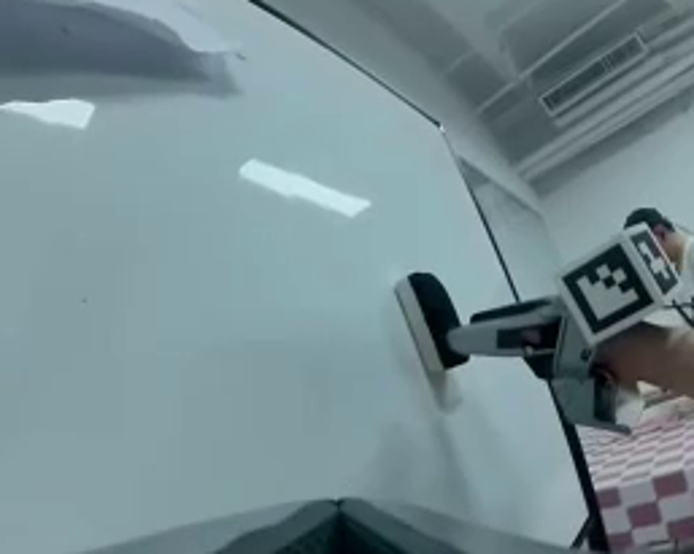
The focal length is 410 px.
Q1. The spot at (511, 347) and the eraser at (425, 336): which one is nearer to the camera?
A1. The spot at (511, 347).

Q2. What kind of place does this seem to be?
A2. It is an indoor room with pale walls and a vent near the ceiling.

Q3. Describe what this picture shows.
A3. A gripper with a marker cube on it holds a black and white eraser against a large, shiny whiteboard, while a person in a dark cap is partly visible at the right.

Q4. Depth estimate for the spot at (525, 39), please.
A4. 2438 millimeters.

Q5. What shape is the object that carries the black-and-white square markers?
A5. A cube

